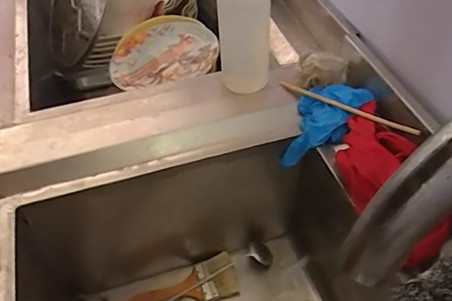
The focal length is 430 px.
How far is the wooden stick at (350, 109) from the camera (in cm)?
55.6
